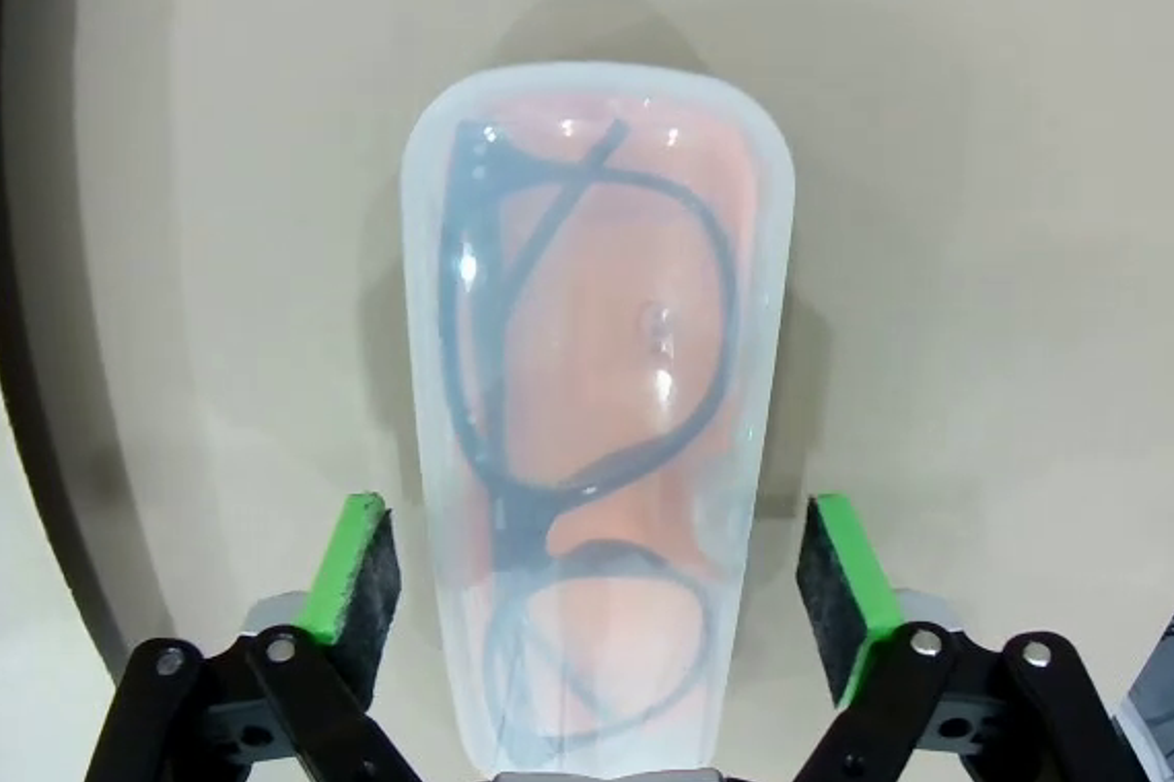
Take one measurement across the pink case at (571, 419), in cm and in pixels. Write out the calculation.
Actual span ≈ 6.8 cm
Edge pixels: (417, 419), (765, 419)
Span in pixels = 765 − 417 = 348 px
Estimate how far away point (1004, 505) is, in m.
0.159
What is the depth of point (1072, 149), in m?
0.129
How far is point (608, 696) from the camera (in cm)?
16.7
